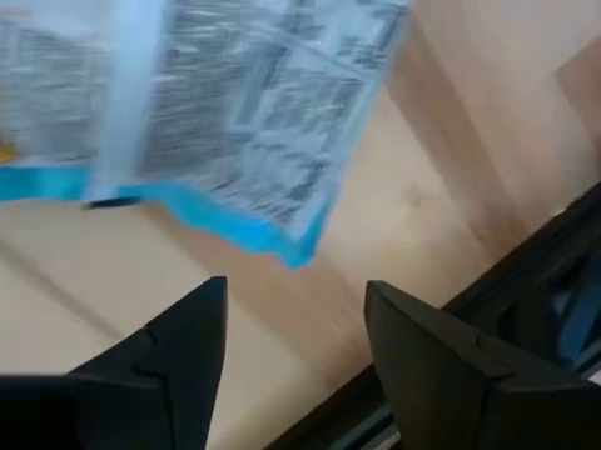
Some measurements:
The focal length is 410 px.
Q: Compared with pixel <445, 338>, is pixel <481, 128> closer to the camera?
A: no
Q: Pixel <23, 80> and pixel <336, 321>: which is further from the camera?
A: pixel <336, 321>
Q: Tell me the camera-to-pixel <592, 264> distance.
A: roughly 174 mm
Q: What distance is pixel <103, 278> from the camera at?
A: roughly 135 mm
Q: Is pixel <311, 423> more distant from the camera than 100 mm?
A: yes
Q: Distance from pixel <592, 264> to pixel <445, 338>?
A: roughly 136 mm
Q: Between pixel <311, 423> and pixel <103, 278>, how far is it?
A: roughly 114 mm
